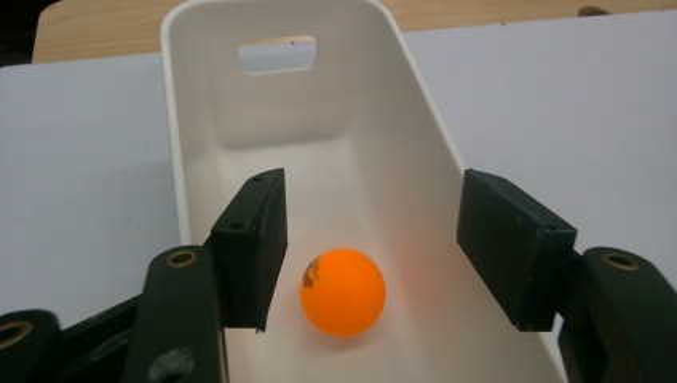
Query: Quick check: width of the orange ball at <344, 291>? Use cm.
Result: 4.2 cm
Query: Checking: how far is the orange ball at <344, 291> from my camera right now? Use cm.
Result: 16.3 cm
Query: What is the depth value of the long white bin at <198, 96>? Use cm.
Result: 18.0 cm
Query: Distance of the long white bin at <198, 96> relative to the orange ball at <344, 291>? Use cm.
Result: 12.3 cm
